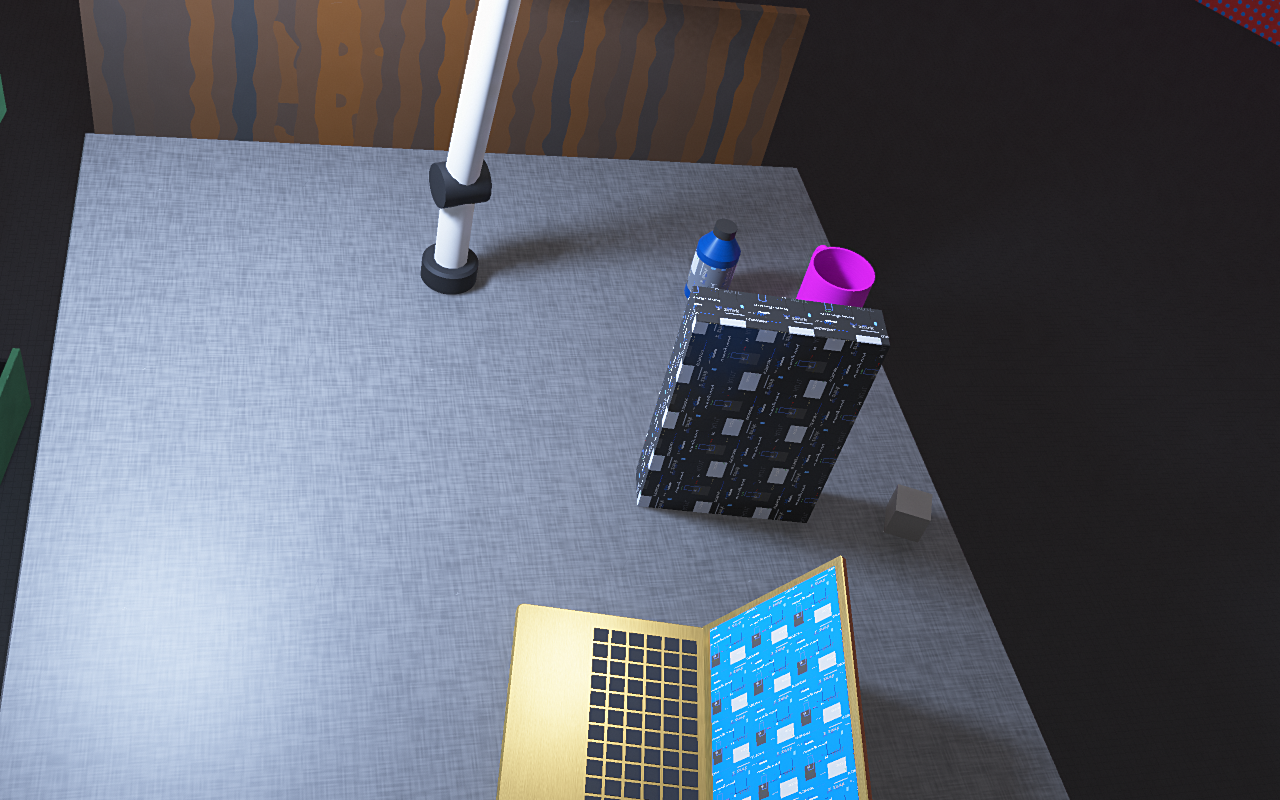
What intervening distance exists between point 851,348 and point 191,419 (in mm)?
739

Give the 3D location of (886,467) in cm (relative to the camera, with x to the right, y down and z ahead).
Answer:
(31.0, 8.5, 163.5)

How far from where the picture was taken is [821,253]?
1.750 meters

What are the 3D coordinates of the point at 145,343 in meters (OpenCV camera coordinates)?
(-0.583, -0.067, 1.530)

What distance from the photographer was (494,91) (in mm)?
1465

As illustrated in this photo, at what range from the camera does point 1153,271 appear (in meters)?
3.280

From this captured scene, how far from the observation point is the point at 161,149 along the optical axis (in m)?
1.774

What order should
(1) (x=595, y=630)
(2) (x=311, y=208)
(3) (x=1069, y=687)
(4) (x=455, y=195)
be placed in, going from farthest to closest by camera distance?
(3) (x=1069, y=687)
(2) (x=311, y=208)
(4) (x=455, y=195)
(1) (x=595, y=630)

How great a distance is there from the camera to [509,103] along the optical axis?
2.042 m

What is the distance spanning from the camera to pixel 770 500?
4.952 feet

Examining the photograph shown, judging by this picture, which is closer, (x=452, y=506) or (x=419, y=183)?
(x=452, y=506)

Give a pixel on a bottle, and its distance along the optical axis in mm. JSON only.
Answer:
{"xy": [715, 258], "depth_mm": 1714}

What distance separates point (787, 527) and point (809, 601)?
0.240 metres

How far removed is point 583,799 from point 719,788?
0.433ft

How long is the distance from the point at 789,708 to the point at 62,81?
2442 mm

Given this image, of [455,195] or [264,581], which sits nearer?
[264,581]

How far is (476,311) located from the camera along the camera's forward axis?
1.680m

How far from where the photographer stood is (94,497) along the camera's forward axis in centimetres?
136.9
